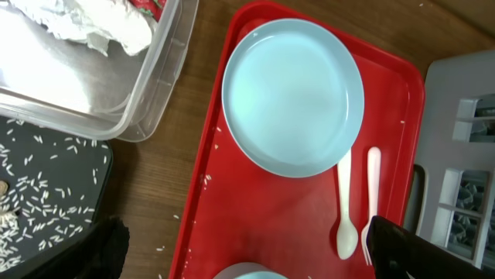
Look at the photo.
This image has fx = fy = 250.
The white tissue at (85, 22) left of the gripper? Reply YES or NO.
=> YES
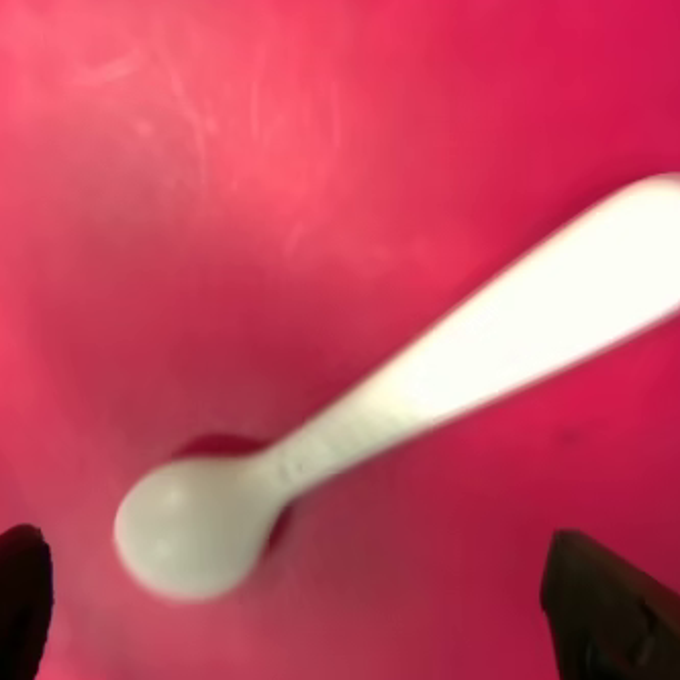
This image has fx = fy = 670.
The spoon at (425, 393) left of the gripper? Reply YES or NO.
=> NO
